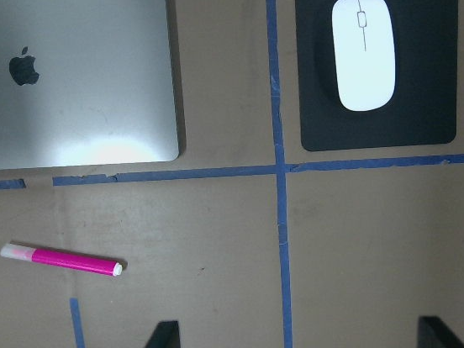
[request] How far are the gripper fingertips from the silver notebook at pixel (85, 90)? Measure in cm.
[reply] 35.3 centimeters
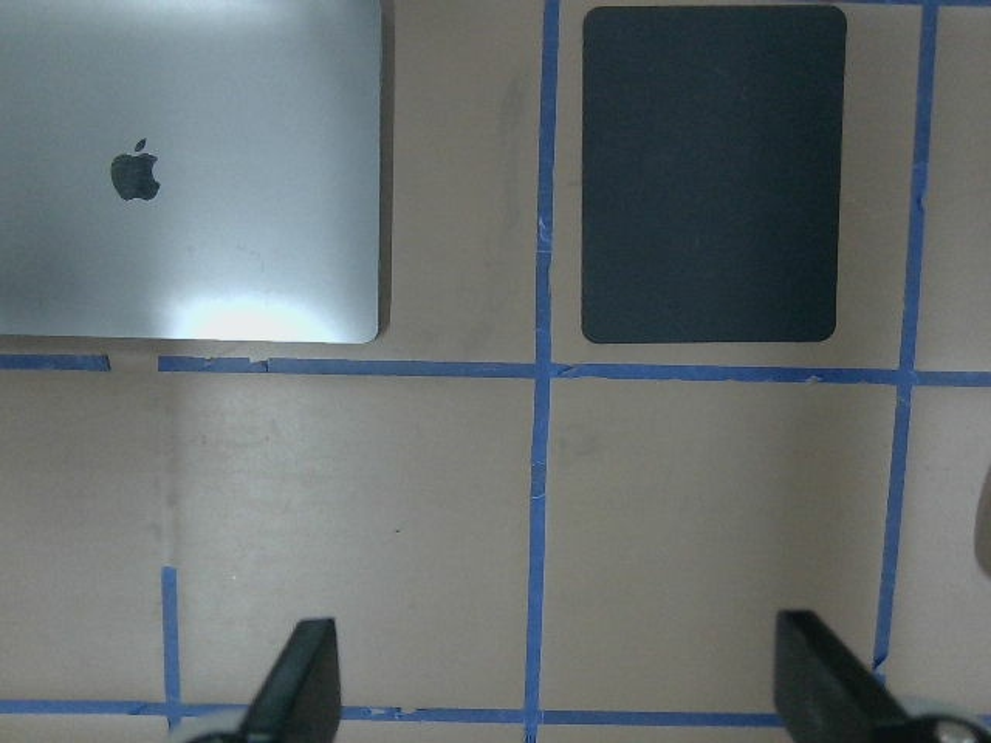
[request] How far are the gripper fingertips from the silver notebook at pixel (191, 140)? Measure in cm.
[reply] 40.5 centimeters
